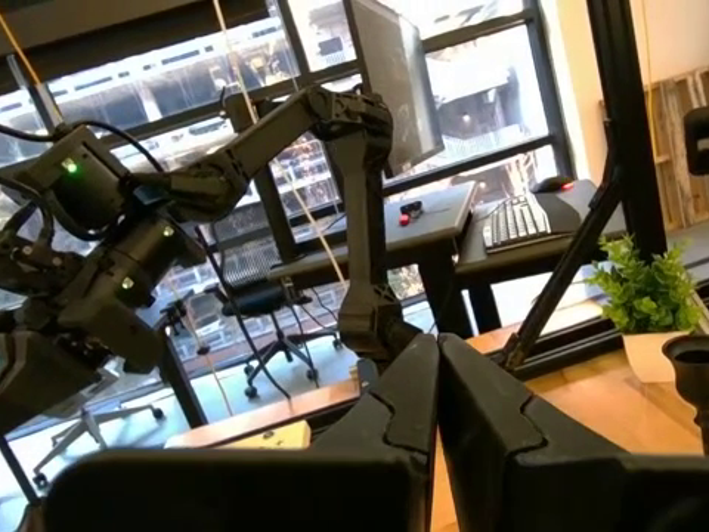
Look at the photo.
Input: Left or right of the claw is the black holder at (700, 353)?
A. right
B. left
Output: A
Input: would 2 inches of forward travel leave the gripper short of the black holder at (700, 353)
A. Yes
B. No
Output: A
